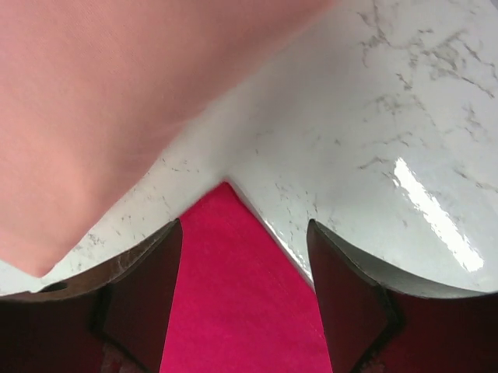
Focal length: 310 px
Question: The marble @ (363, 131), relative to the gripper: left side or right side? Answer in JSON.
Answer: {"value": "right"}

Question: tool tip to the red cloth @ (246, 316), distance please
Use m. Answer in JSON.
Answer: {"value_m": 0.081}

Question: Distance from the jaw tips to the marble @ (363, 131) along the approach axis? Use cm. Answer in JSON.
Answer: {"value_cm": 3.5}

